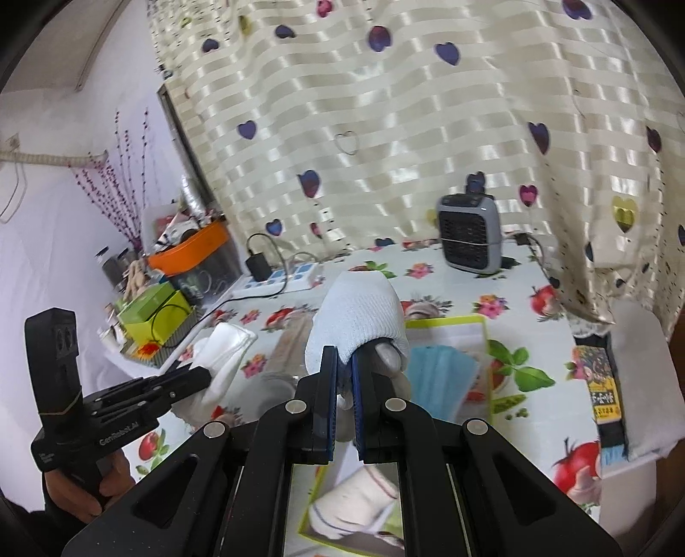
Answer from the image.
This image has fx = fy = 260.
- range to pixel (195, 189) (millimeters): 707
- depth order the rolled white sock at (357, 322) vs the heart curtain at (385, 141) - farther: heart curtain
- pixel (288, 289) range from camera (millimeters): 606
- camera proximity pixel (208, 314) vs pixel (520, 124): pixel (520, 124)
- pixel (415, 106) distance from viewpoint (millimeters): 403
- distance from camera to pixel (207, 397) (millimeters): 187
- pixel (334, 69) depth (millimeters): 404
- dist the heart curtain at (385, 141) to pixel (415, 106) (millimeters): 99
